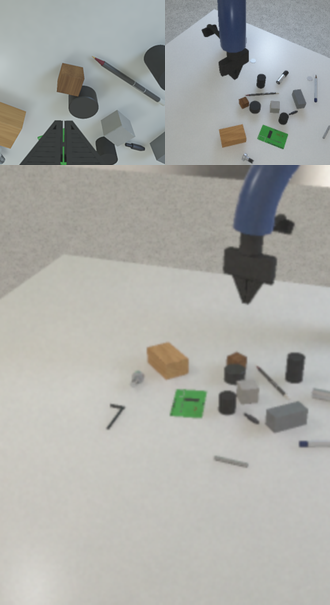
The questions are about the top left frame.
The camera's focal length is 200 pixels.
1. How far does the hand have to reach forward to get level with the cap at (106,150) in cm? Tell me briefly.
9.6 cm or so.
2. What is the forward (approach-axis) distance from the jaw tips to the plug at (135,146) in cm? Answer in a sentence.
It's 11.4 cm.
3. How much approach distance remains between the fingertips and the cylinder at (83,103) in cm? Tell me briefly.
Roughly 9.5 cm.
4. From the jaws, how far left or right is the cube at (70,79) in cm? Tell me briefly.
Something like 0.7 cm to the right.
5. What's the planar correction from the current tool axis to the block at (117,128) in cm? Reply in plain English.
7.1 cm to the right and 9.7 cm down in the gripper's frame.
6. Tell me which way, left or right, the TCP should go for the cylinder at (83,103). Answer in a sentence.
Pretty sure it's right.
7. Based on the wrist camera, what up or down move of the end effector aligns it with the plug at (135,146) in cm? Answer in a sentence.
That's 16.0 cm down, gripper frame.
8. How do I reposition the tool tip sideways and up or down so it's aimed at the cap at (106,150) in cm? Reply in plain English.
6.3 cm to the right and 14.7 cm down to line up with the cap at (106,150).
